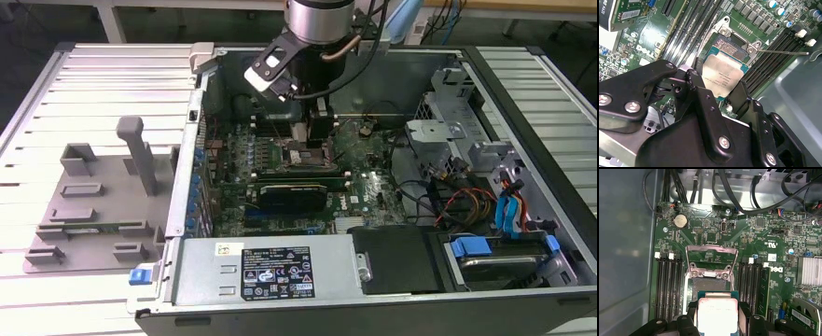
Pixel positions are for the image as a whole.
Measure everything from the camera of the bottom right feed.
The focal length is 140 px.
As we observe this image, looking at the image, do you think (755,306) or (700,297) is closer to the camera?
(700,297)

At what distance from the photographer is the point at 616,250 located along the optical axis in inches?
5.37

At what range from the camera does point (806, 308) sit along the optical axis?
16.4cm

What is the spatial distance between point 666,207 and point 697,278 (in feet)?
0.399

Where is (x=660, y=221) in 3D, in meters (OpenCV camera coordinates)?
(-0.079, -0.052, 0.217)

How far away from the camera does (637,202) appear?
0.544ft

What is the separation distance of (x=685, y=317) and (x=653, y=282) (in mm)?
131

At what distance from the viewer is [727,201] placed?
22.8cm

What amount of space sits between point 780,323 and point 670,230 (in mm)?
186

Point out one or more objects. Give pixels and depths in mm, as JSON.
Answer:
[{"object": "round silver coin battery", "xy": [681, 221], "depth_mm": 210}, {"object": "green motherboard", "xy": [762, 235], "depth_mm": 216}]

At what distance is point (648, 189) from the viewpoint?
0.189m

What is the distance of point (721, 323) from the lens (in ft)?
0.473

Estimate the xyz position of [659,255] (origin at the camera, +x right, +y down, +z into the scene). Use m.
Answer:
(-0.074, 0.001, 0.200)

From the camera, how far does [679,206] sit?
216mm

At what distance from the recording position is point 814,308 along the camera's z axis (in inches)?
6.02

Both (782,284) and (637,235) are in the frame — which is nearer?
(637,235)

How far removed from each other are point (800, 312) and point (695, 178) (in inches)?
9.75
